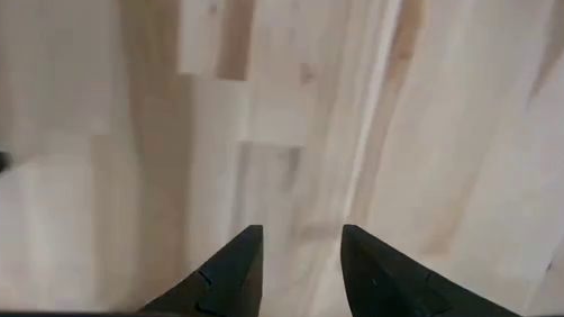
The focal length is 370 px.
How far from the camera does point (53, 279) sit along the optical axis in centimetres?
28.0

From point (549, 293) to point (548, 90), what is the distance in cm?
18.0

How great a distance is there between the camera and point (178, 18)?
0.737 feet

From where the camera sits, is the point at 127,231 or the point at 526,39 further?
the point at 127,231

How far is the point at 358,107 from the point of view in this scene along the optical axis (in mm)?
249

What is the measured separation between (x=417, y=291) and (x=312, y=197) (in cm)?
20.4

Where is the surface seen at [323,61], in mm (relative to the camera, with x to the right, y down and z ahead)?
(26, -62, 238)

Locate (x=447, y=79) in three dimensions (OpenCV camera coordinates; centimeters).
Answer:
(11.0, -5.2, 24.6)

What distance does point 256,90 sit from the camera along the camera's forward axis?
0.792 ft

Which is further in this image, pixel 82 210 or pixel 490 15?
pixel 82 210

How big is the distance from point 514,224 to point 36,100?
14.11 inches

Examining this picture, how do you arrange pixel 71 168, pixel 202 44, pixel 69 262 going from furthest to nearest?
pixel 69 262
pixel 71 168
pixel 202 44

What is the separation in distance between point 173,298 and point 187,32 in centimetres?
19.9

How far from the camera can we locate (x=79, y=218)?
0.867 ft

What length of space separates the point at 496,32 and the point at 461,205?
0.12 meters

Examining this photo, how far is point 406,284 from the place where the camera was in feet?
0.22

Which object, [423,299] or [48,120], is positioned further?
[48,120]

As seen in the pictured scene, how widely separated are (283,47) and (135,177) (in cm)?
13.6

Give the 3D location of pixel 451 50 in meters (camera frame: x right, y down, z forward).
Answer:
(0.109, -0.070, 0.240)

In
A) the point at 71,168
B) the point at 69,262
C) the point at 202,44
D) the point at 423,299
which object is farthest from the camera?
the point at 69,262

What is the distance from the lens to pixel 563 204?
0.923 feet

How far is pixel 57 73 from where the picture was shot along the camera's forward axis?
0.23 metres

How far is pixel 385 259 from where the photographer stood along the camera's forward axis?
0.08 m
